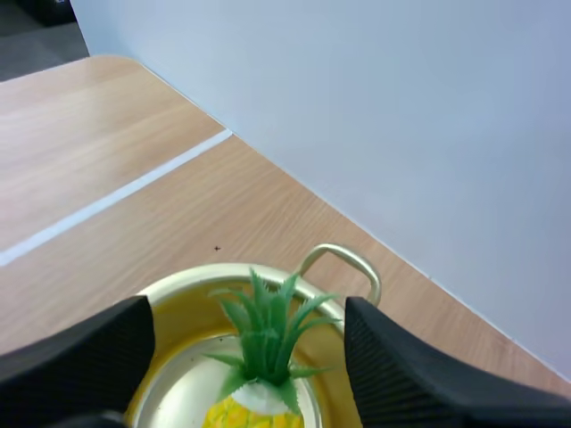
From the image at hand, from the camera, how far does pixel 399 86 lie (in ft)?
0.758

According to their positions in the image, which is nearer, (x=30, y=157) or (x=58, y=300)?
(x=58, y=300)

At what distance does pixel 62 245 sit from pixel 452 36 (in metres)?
0.315

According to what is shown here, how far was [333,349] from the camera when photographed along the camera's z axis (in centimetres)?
21.3

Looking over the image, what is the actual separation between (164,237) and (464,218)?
0.798ft

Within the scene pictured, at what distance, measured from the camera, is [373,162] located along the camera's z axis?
0.286 metres

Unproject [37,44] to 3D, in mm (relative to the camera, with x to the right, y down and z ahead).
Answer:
(-1203, -837, 1651)

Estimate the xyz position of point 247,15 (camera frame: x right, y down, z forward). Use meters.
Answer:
(-0.033, -0.167, 0.284)

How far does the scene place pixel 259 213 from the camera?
33.3 centimetres

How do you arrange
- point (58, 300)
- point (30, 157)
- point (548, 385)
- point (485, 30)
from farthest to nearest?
point (30, 157) > point (548, 385) > point (58, 300) > point (485, 30)

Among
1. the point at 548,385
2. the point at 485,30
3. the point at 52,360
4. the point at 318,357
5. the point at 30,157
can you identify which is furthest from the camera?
the point at 30,157

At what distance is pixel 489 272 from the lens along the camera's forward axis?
0.884ft

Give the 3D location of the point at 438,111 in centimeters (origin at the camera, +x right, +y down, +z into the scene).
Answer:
(9.8, -6.9, 22.2)

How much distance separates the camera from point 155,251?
291 mm

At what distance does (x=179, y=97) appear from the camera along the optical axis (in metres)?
0.421

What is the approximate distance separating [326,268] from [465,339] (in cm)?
12.9

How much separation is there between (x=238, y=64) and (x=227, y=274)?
21.5cm

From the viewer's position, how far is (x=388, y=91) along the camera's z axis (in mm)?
239

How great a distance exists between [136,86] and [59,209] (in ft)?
0.643

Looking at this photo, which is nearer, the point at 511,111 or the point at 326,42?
the point at 511,111

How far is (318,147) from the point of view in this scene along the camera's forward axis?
320mm

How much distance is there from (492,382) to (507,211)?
0.670ft

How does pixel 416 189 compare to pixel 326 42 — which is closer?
pixel 326 42
